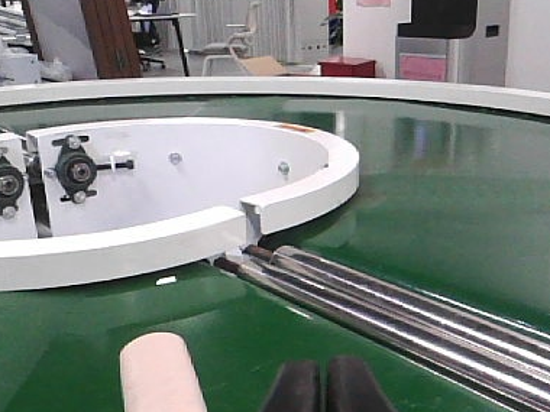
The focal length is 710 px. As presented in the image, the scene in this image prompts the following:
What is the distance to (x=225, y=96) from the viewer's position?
5.655 feet

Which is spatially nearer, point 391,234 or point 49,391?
point 49,391

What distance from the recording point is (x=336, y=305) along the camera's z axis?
23.02 inches

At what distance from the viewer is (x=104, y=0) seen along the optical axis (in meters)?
2.039

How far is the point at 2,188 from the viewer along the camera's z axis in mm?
1048

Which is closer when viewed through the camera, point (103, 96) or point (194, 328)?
point (194, 328)

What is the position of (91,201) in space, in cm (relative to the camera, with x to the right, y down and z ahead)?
(-28.9, -0.6, 115.9)

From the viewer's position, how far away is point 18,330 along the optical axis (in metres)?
0.567

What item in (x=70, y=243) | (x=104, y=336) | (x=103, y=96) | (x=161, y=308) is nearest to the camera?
(x=104, y=336)

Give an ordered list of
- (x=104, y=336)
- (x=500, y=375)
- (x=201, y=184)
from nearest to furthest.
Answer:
(x=500, y=375)
(x=104, y=336)
(x=201, y=184)

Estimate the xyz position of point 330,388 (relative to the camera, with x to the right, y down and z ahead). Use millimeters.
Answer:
(8, 27, 107)

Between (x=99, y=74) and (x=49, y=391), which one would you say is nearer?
(x=49, y=391)

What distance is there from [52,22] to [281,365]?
1992mm

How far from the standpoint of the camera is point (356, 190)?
922 millimetres

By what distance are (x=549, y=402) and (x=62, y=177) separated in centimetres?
86.2

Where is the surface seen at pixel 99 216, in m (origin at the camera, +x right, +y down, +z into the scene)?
(-0.280, 0.017, 1.167)

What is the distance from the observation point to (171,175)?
117.7 centimetres

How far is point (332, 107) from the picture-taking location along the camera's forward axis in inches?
59.68

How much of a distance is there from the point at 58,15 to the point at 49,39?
0.126m

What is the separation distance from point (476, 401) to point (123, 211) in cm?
83.0

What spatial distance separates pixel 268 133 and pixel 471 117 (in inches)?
17.70

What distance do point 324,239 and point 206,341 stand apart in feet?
0.808

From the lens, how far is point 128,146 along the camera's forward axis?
116.6 centimetres
